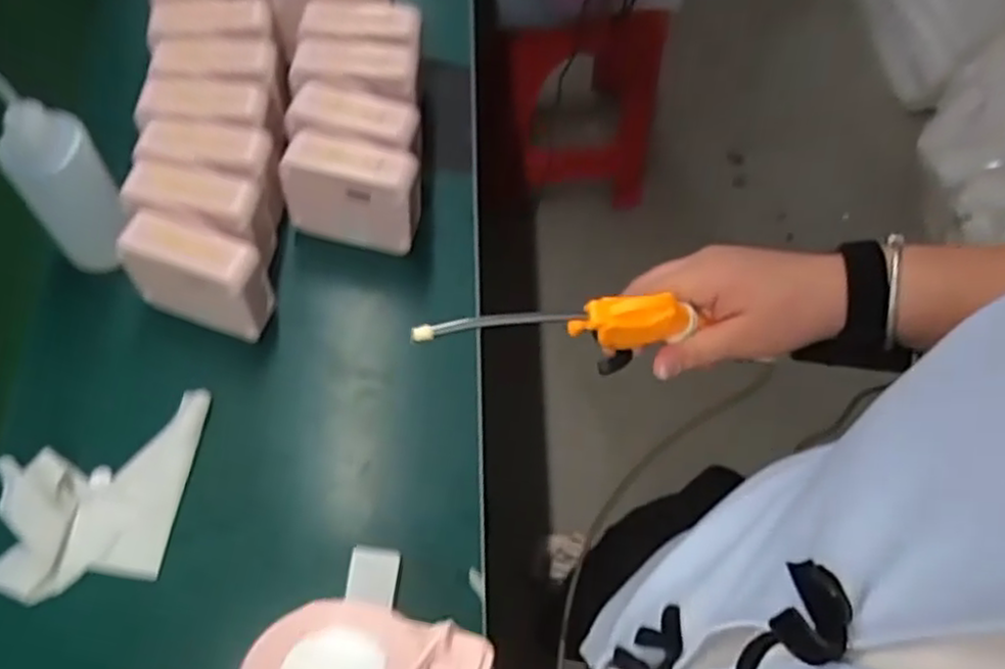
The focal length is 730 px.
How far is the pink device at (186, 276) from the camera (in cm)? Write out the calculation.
Endpoints: (117, 244), (274, 303)
Physical size: about 15.7 cm
Size in the image = sqrt((274 - 117)^2 + (303 - 244)^2) = 168 px
Depth = focal length * physical size / size in the image = 730 * 15.7 / 168 = 68.2 cm
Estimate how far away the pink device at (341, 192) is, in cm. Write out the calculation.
Endpoints: (279, 175), (420, 208)
Physical size: about 14.4 cm
Size in the image = sqrt((420 - 279)^2 + (208 - 175)^2) = 145 px
Depth = focal length * physical size / size in the image = 730 * 14.4 / 145 = 72.5 cm
